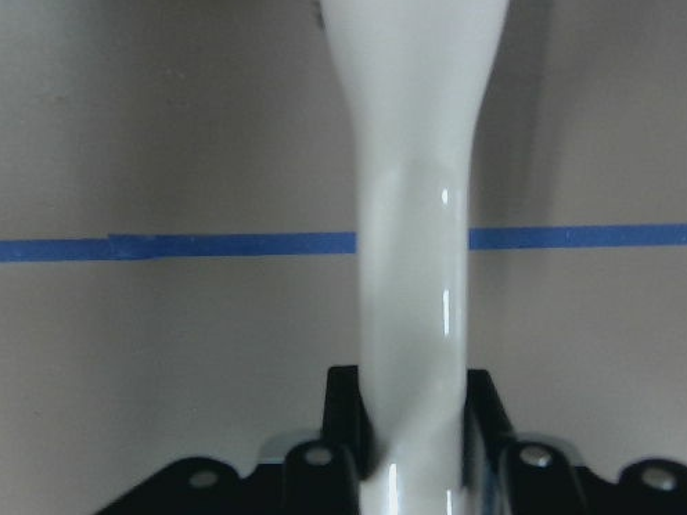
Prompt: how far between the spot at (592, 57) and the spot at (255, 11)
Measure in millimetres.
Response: A straight line from the spot at (592, 57) to the spot at (255, 11) would be 109mm long.

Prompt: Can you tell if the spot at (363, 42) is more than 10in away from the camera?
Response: no

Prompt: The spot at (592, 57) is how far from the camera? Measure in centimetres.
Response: In camera coordinates, the spot at (592, 57) has a depth of 20.9cm.

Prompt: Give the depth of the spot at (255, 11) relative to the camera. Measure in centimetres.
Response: The z-distance from the camera to the spot at (255, 11) is 19.9cm.

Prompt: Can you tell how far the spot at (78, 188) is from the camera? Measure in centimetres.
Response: The distance from the camera to the spot at (78, 188) is 23.2cm.

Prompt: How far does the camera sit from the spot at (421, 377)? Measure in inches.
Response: The camera sees the spot at (421, 377) at a depth of 5.4in.

